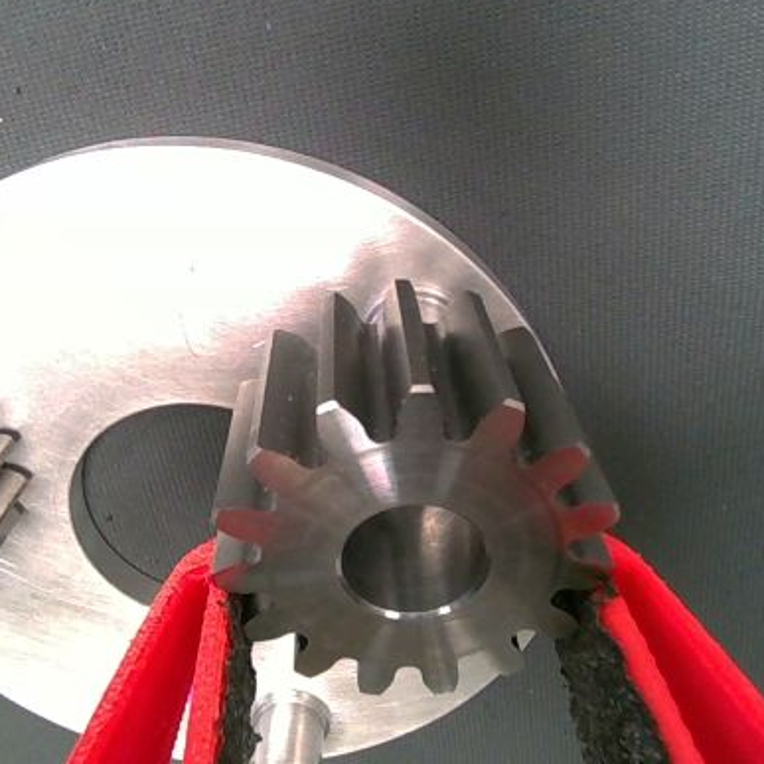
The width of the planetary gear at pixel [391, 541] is 4 cm.
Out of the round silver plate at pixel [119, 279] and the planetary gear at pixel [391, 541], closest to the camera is the planetary gear.
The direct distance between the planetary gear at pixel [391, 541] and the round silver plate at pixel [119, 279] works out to 6 cm.
